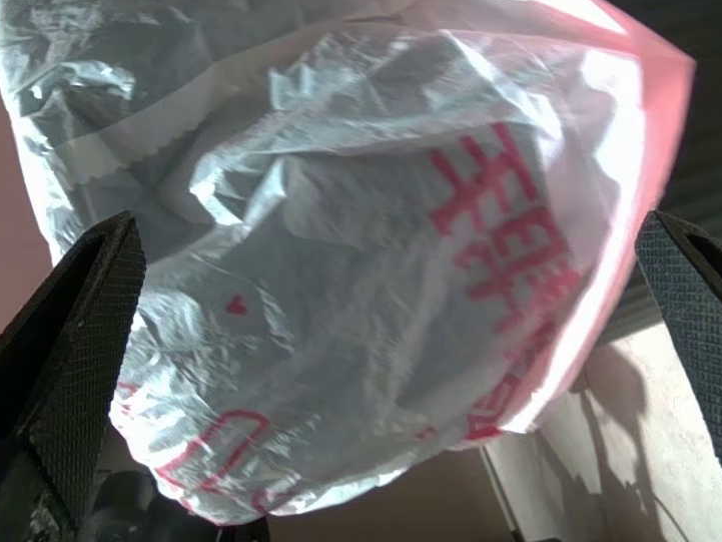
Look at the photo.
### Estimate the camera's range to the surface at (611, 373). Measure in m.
0.551 meters.

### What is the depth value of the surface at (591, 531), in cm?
74.3 centimeters.

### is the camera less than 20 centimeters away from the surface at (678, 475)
No.

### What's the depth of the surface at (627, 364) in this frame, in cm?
51.4 centimeters.

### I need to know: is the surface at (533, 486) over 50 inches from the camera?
No.

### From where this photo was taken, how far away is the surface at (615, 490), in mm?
619 millimeters.

